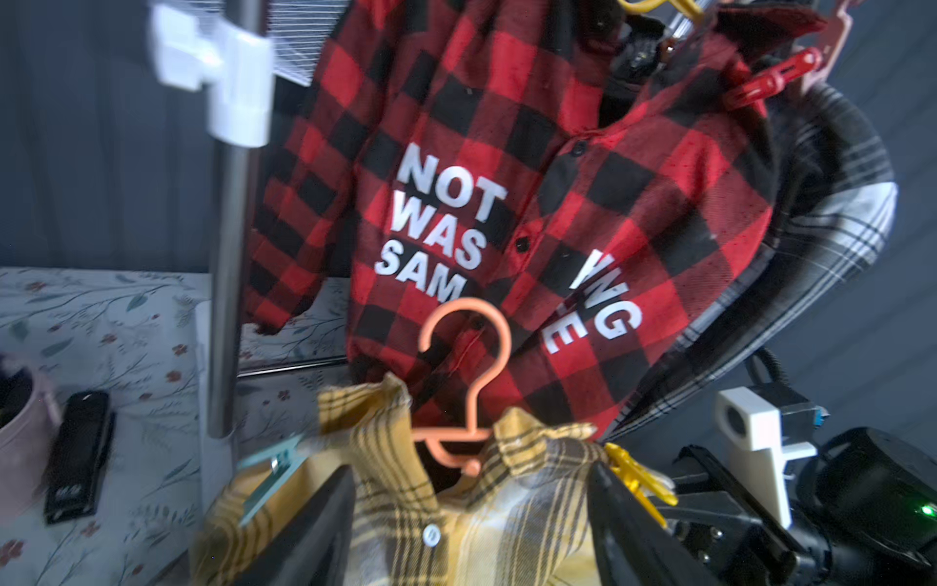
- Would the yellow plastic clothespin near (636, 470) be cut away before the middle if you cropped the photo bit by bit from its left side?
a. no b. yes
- a
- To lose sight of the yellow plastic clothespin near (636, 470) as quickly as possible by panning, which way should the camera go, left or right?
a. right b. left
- b
